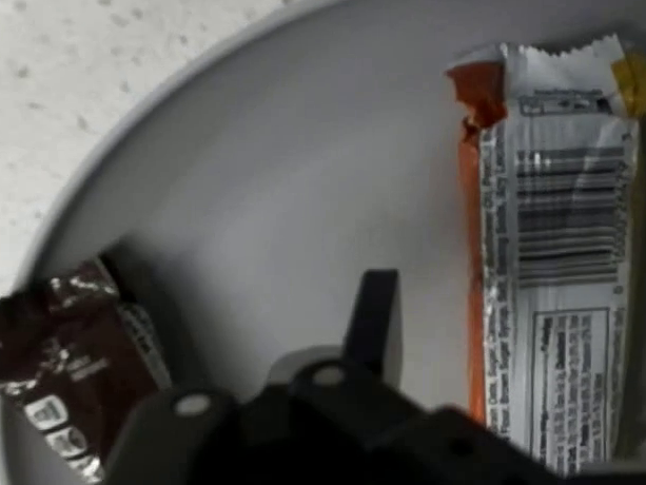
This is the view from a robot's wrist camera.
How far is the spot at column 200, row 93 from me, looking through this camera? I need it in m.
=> Approx. 0.177 m.
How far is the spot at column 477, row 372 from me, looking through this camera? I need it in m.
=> Approx. 0.200 m.
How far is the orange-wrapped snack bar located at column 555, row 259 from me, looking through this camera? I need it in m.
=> Approx. 0.178 m.
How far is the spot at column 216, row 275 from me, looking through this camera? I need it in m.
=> Approx. 0.205 m.
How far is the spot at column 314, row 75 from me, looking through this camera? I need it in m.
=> Approx. 0.177 m.
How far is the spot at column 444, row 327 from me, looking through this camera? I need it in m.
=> Approx. 0.209 m.
